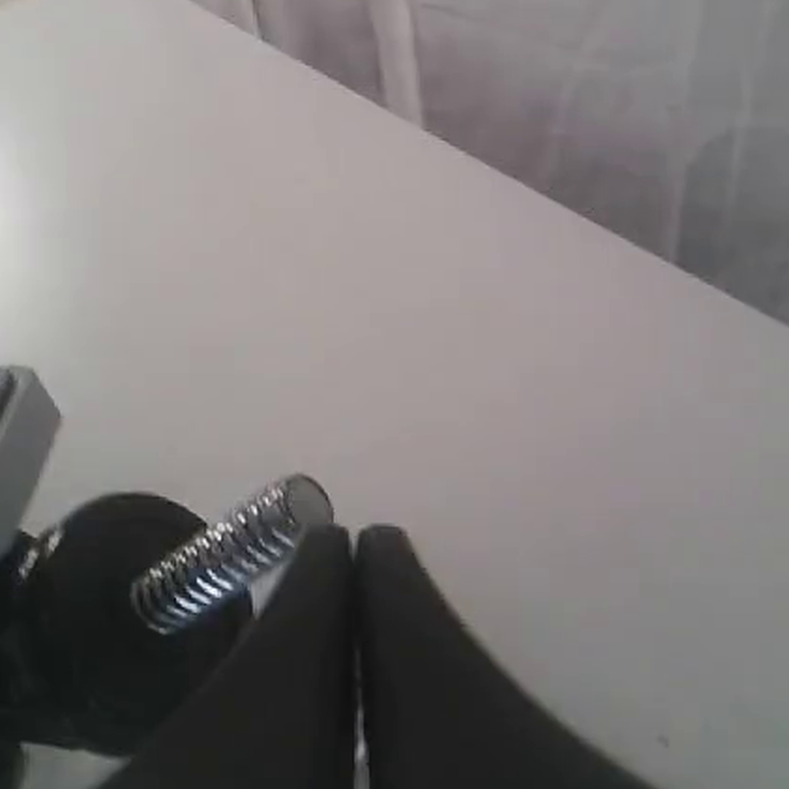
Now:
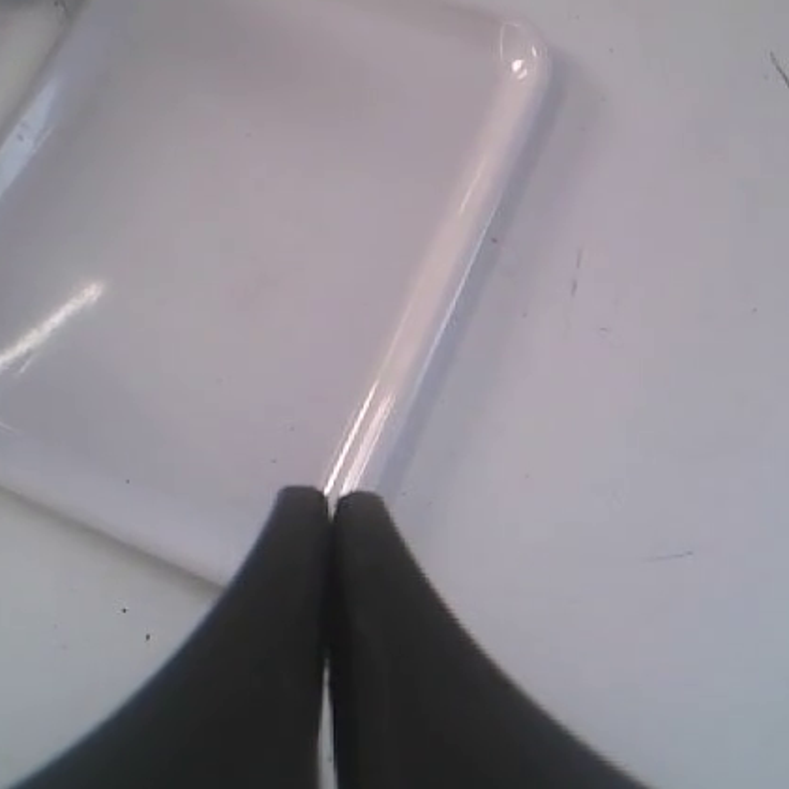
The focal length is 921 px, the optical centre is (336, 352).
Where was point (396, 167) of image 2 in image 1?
out of view
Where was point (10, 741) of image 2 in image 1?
out of view
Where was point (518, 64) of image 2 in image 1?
out of view
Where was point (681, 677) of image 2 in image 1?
out of view
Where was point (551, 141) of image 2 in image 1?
out of view
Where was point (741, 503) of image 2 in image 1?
out of view
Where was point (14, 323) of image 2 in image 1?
out of view
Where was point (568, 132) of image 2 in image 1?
out of view
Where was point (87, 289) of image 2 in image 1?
out of view
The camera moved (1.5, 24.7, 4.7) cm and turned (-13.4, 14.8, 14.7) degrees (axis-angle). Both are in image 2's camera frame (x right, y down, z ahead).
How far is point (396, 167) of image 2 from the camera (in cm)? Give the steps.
Same point in image 1: out of view, so can't triangulate
Depth ~ 40.6 cm
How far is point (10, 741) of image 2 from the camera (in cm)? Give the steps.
Same point in image 1: out of view, so can't triangulate
Depth ~ 31.6 cm
